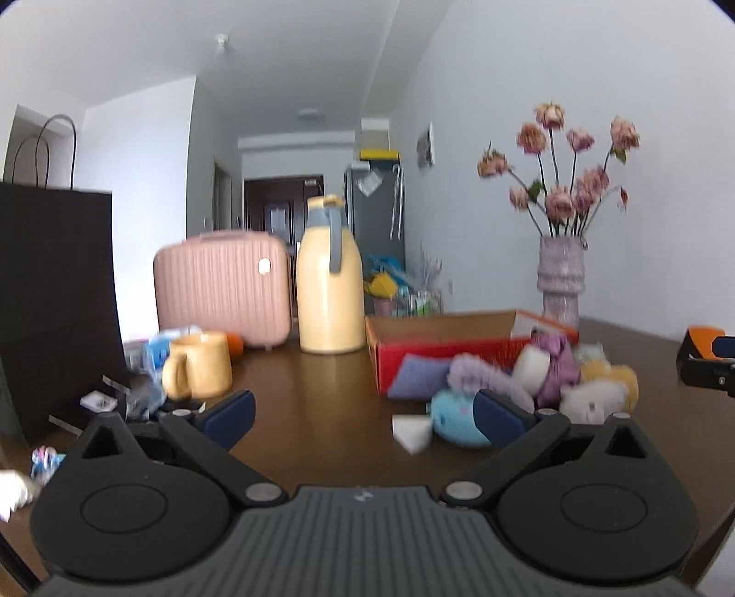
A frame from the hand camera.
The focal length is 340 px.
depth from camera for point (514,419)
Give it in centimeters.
10.1 cm.
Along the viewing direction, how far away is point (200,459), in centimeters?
6.9 cm.
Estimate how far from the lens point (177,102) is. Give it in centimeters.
232.8 cm.
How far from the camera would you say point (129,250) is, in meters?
2.458 m.
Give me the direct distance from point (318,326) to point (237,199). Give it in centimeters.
430.5 cm.
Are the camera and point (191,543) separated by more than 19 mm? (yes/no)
Yes.
